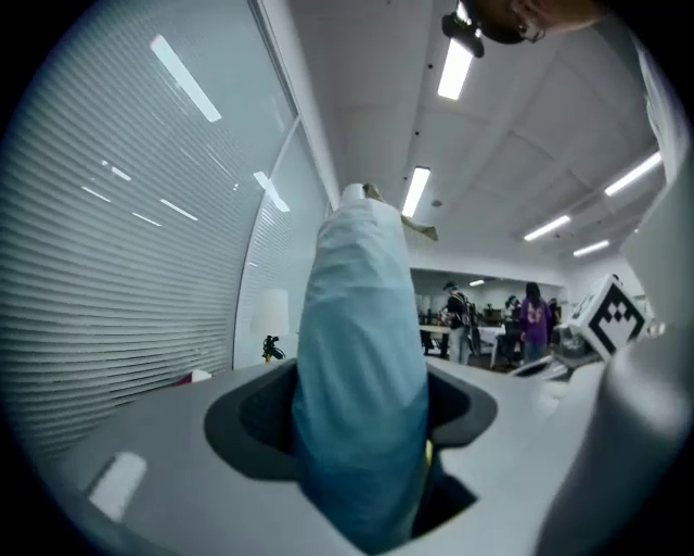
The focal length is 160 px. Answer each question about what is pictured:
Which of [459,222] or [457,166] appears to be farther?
[459,222]

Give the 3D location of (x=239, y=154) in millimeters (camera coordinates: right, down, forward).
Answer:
(-498, -551, 543)

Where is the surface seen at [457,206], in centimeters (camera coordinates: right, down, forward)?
(265.2, -177.9, 347.8)

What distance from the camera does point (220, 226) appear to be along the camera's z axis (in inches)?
21.54

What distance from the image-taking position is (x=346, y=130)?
6.723 feet

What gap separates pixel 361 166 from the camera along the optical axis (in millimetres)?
2777

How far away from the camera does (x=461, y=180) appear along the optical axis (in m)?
2.72

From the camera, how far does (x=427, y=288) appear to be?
4351 millimetres

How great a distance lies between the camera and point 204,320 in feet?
1.64

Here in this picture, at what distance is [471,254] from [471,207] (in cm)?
122.3

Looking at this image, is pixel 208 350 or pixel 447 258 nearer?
pixel 208 350

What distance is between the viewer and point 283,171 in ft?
3.06

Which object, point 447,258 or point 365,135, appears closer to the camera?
point 365,135

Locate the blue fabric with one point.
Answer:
[363, 358]

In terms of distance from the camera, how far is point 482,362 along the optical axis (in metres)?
2.75

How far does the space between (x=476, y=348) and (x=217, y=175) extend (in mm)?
3334

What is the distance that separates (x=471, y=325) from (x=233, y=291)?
2.97 metres

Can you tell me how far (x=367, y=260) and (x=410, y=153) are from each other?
3361 mm
